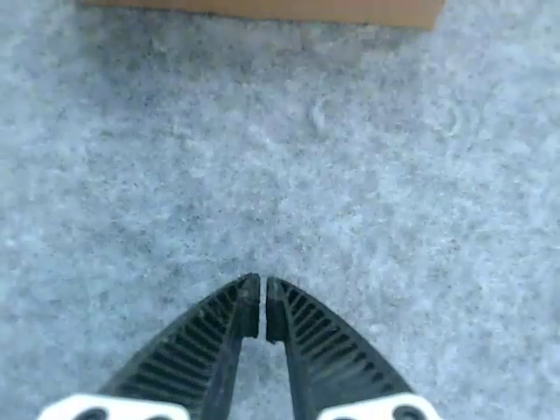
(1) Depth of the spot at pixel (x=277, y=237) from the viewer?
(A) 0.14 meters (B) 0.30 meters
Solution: (A)
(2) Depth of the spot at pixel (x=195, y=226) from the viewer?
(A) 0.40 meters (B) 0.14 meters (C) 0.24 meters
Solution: (B)
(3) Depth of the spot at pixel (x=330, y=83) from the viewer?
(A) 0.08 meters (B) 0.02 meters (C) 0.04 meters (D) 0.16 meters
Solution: (D)
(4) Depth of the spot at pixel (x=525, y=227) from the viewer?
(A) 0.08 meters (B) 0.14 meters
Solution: (B)
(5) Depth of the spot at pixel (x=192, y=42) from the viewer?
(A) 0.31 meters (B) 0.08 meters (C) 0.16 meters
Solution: (C)
